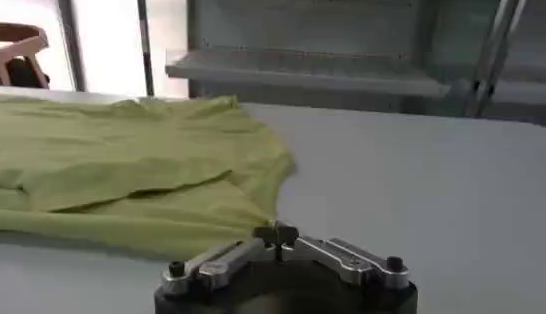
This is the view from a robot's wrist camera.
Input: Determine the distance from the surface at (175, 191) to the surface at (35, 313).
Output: 14.0 cm
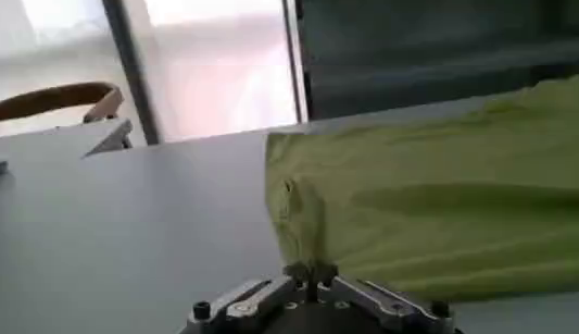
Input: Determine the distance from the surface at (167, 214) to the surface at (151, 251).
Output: 4.7 cm
